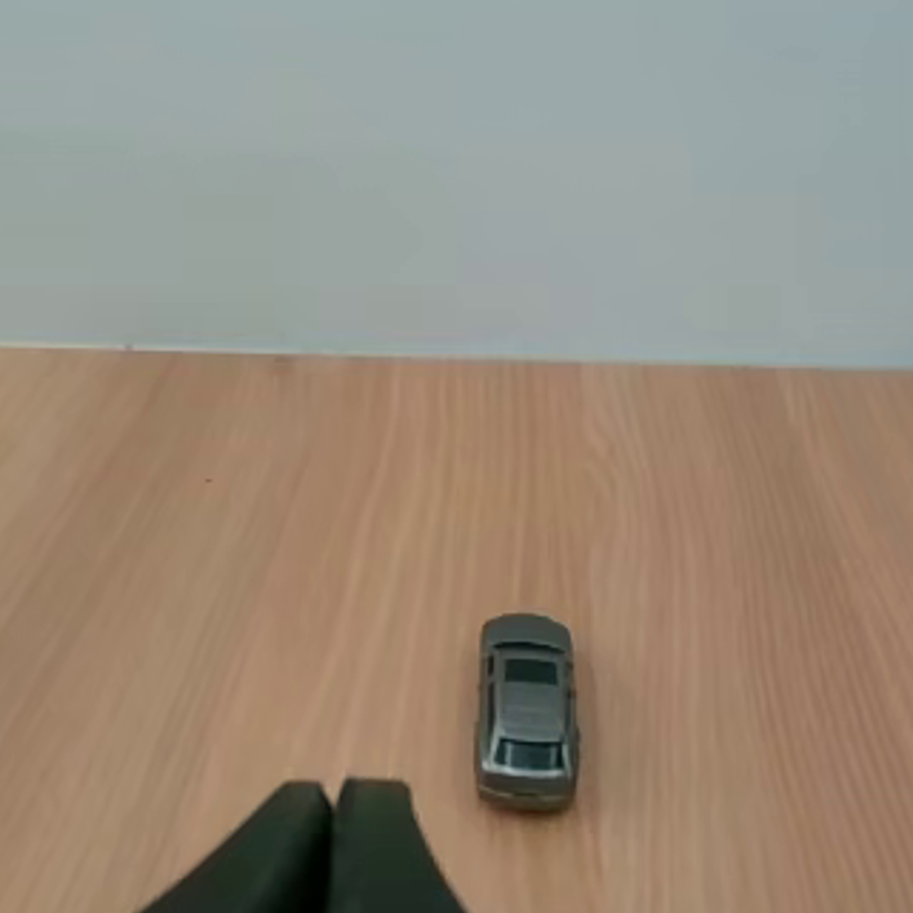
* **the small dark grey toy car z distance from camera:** 27 centimetres
